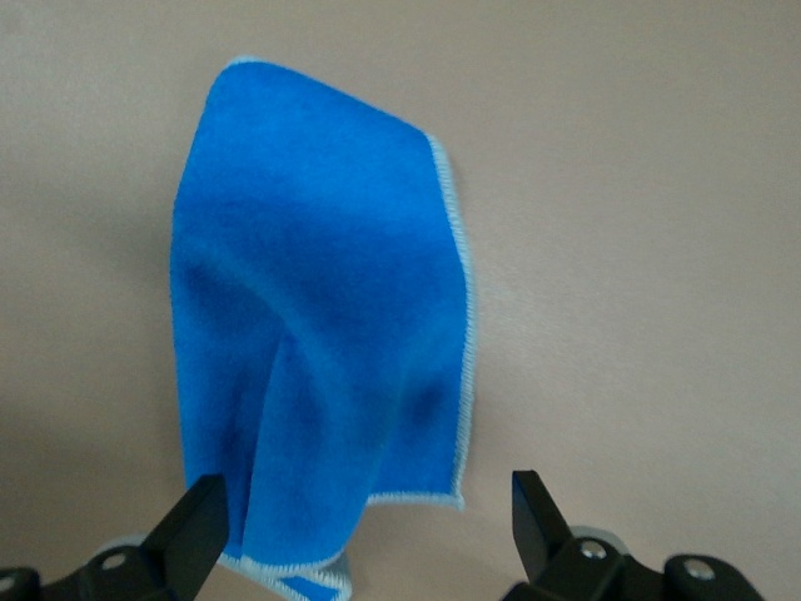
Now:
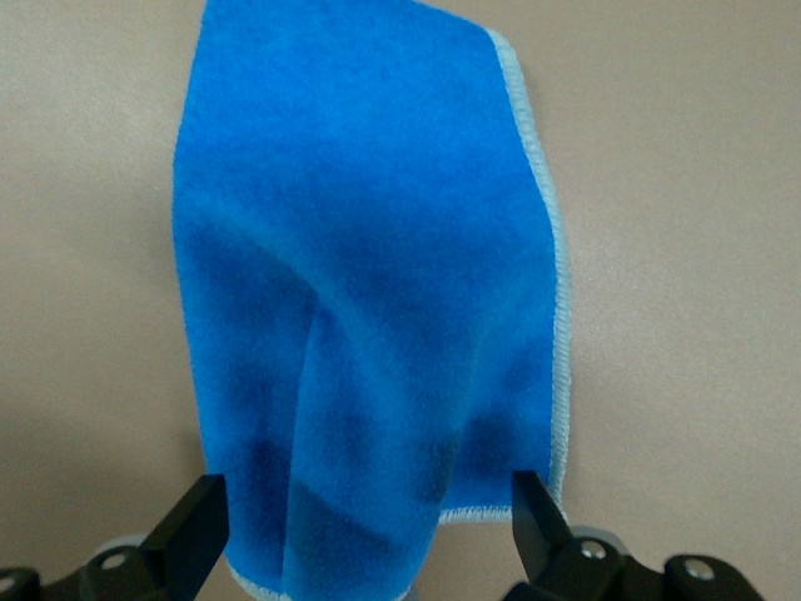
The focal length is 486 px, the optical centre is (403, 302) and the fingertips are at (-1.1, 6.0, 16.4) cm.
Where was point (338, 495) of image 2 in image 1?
[292, 478]
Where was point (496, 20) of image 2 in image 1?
[435, 128]
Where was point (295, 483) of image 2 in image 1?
[259, 469]
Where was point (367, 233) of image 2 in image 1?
[327, 281]
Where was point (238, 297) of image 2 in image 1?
[220, 320]
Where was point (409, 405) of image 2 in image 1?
[352, 412]
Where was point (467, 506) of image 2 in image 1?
[390, 491]
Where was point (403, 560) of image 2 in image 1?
[340, 527]
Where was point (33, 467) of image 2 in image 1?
[18, 452]
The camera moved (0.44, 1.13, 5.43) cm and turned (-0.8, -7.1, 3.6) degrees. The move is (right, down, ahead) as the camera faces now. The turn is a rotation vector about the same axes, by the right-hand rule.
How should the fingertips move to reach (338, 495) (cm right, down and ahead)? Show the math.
Match in image 1: (292, 478)
Lens distortion: small
Without the rotation = (292, 478) rotated by (0.8, 7.1, -3.6) degrees = (365, 472)
Parallax in x = 365 − 338 = 27 px
Pixels from centre = 365 − 403 = -38 px
Depth = (focal length × move right − pixels from centre × move ahead) / parallax = (486 × 0.44 − (-38) × 5.43) / 27 = (213.84 − (-206.34)) / 27 = 420.18 / 27 = 15.6 cm
Right of the camera = (x − centre x) × depth / focal length = (338 − 403) × 15.6 / 486 = -2.1 cm
Down from the camera = (y − centre y) × depth / focal length = (495 − 302) × 15.6 / 486 = 6.2 cm
From the fingertips = (right, down, depth) − fingertips = (-2.1, 6.2, 15.6) − (-1.1, 6.0, 16.4) = (-1.0, 0.2, -0.8) cm
Between the fingers? yes
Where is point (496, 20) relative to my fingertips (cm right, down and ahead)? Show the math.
Match in image 1: (435, 128)
Lens distortion: small
Without the rotation = (435, 128) rotated by (0.8, 7.1, -3.6) degrees = (485, 114)
Parallax in y = 114 − 20 = 94 px
Pixels from centre = 114 − 302 = -188 px
Depth = (focal length × move down − pixels from centre × move ahead) / parallax = (486 × 1.13 − (-188) × 5.43) / 94 = (549.18 − (-1020.84)) / 94 = 1570.02 / 94 = 16.7 cm
Right of the camera = (x − centre x) × depth / focal length = (496 − 403) × 16.7 / 486 = 3.2 cm
Down from the camera = (y − centre y) × depth / focal length = (20 − 302) × 16.7 / 486 = -9.7 cm
From the fingertips = (right, down, depth) − fingertips = (3.2, -9.7, 16.7) − (-1.1, 6.0, 16.4) = (4.3, -15.7, 0.3) cm
Between the fingers? no
